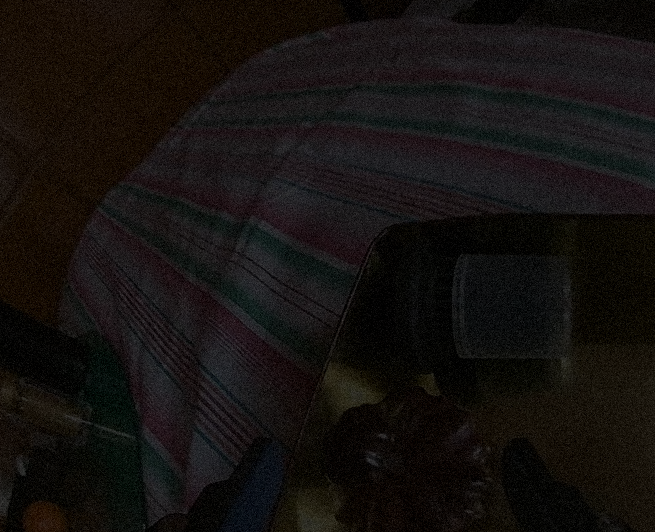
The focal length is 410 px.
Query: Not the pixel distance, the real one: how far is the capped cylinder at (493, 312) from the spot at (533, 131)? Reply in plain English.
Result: Somewhere around 159 millimetres.
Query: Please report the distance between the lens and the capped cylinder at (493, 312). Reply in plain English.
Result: 138 millimetres.
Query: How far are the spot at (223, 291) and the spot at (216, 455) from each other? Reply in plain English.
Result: Estimated: 113 millimetres.
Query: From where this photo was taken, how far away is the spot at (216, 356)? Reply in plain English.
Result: It's 249 millimetres away.
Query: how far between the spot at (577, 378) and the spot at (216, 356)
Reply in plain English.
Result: roughly 207 millimetres
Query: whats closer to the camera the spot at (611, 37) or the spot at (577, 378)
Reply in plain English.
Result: the spot at (577, 378)
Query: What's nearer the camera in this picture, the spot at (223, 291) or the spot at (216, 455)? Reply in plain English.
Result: The spot at (216, 455) is closer to the camera.
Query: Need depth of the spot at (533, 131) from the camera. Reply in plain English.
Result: Close to 231 millimetres.
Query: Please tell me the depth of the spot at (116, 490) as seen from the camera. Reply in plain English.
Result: The depth is 259 millimetres.
